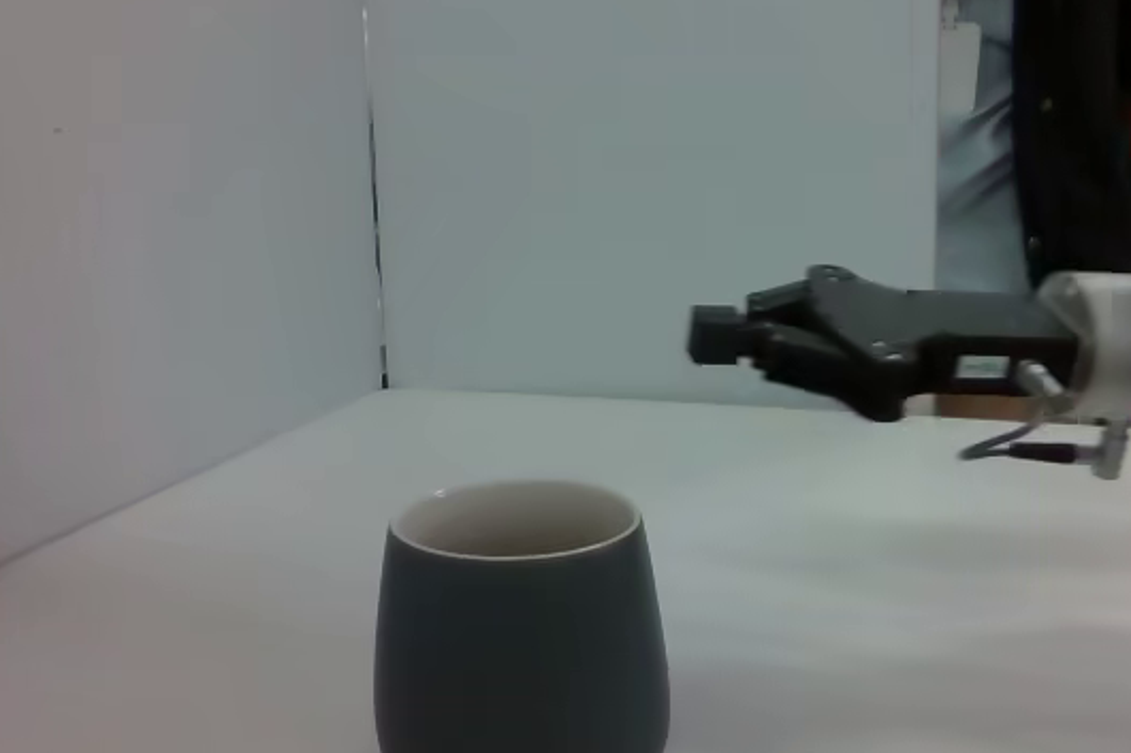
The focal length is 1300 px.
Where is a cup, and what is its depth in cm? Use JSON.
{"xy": [521, 666], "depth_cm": 36.9}
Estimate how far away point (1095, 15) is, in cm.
154.0
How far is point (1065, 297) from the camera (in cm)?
46.7
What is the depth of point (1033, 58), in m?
1.57
